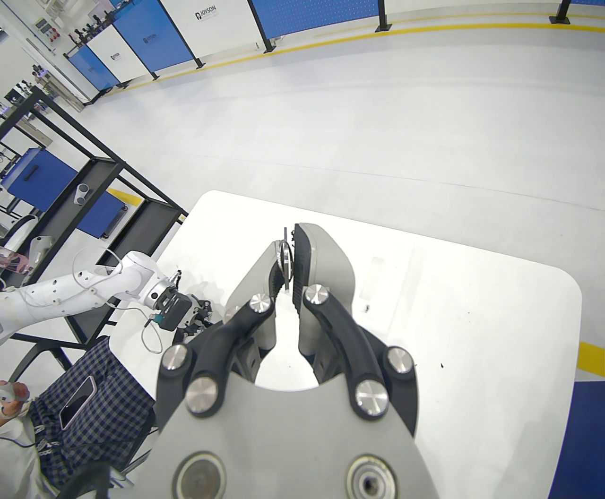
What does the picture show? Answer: A robot gripper reaches over a white table in a bright industrial space, with a second robot arm and a seated person at the left.
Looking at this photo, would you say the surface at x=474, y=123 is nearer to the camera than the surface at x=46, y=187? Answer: yep
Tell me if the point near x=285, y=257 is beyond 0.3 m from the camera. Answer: nope
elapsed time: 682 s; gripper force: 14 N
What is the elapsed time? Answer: 682 s
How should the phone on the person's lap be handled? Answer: Gently, by its edges, without pressing the screen.
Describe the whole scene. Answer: A grey and black gripper points over a white table with rounded corners, and its jaws seem to hold a small thin object. To the left are a white robot arm, a black shelving rack and a seated person in checked clothing with a phone on their lap. Beyond the table is a pale floor with yellow lines and blue and white panels.
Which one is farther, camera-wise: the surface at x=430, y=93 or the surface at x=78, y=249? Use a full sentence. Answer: Between the surface at x=430, y=93 and the surface at x=78, y=249, the object deeper in the scene is the surface at x=78, y=249.
